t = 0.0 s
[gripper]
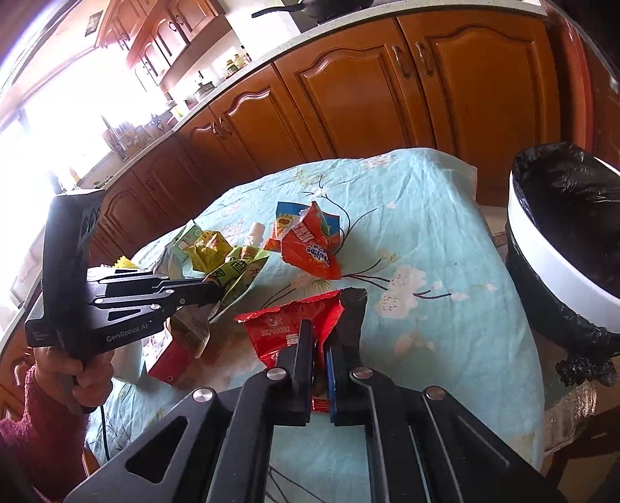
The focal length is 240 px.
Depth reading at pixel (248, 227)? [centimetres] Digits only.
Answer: 32.6
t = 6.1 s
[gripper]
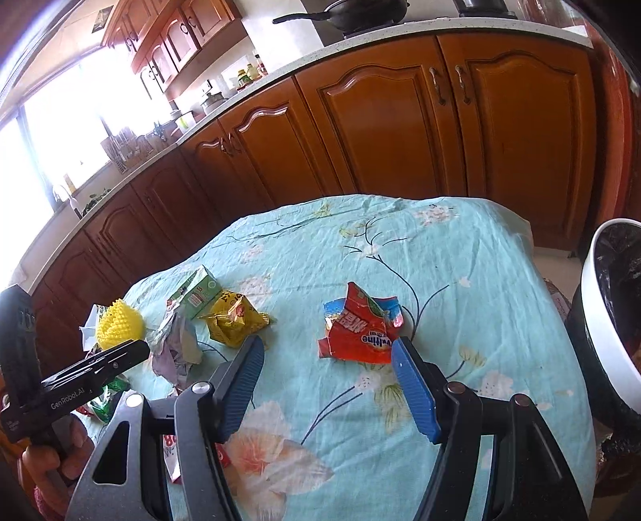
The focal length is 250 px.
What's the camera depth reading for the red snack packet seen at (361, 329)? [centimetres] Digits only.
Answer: 16.1
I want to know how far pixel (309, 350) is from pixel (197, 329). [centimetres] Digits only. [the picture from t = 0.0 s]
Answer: 13.5
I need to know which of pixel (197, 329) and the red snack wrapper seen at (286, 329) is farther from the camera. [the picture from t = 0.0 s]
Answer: pixel (197, 329)
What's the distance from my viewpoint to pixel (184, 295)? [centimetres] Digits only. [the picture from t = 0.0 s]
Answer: 17.0
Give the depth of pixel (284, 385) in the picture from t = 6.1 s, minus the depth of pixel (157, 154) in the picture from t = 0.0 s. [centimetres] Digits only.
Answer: -90.3
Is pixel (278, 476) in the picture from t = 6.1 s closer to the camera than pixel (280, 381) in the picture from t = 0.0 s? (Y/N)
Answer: N
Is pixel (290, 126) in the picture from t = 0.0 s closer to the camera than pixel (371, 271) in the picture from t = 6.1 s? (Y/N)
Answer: N
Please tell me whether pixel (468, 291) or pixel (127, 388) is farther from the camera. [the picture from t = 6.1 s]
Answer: pixel (127, 388)
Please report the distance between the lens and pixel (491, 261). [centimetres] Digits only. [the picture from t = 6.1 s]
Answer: 19.1
